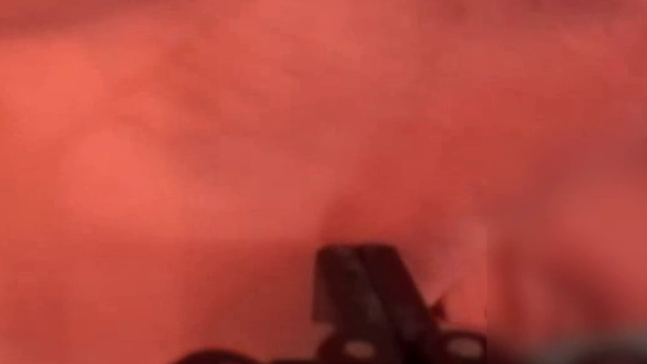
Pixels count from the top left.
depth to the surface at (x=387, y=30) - 6.1 inches
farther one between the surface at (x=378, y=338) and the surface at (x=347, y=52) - the surface at (x=347, y=52)
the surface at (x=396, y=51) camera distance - 6.2 inches
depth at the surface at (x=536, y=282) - 7.3 inches
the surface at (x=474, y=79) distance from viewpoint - 6.4 inches
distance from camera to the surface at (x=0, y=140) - 6.2 inches
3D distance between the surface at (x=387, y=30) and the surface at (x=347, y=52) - 0.3 inches
